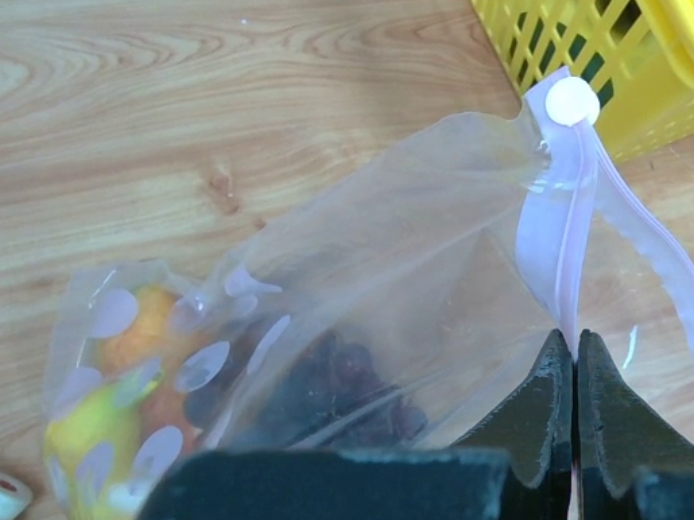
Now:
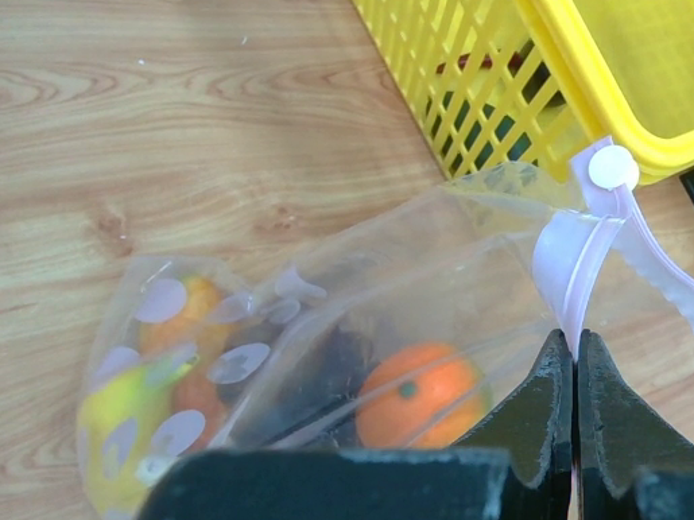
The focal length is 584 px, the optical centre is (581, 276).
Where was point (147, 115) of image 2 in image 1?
[249, 74]
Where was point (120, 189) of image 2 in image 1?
[227, 148]
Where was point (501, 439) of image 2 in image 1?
on the gripper
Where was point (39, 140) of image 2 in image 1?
[158, 102]
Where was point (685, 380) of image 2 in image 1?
out of view
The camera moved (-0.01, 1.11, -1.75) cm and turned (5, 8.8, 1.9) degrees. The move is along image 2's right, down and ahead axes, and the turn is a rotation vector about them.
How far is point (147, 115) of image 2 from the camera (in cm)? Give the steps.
Match in image 1: (249, 74)
Lens distortion: too large to triangulate
Depth ≈ 36.4 cm
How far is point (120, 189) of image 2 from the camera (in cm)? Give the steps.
Match in image 1: (227, 148)
Lens distortion: too large to triangulate
Depth ≈ 34.7 cm
